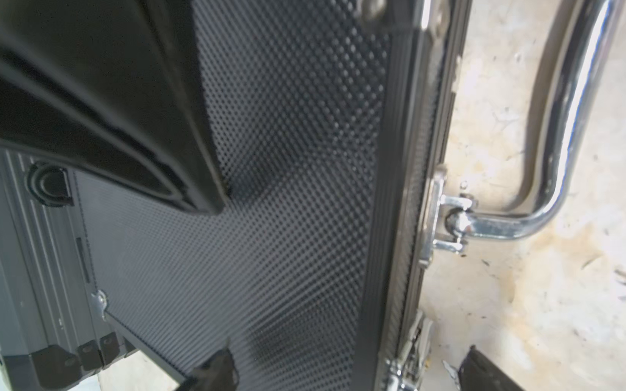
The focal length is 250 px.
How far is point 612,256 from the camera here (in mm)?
74

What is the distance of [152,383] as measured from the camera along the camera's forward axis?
32.2 centimetres

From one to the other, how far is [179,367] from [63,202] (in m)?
0.15

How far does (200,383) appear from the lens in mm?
76

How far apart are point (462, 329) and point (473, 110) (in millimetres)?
86

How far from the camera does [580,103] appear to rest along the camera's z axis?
74mm

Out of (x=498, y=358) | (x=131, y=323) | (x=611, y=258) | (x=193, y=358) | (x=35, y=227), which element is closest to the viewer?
(x=611, y=258)

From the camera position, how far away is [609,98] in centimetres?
7.1

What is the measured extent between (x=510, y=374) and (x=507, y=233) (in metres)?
0.06

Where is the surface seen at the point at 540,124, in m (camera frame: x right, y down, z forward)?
(0.079, -0.023, 0.082)

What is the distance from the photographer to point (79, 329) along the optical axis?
225 mm

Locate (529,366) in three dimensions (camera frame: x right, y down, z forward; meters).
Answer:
(0.087, 0.064, 0.090)

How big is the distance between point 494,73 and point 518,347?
10.0 centimetres

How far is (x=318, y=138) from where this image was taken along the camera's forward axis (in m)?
0.07

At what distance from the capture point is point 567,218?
80 mm

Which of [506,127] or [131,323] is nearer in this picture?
[506,127]

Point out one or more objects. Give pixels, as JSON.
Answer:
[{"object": "metal latch", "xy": [400, 387]}]

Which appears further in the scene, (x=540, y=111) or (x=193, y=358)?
(x=193, y=358)
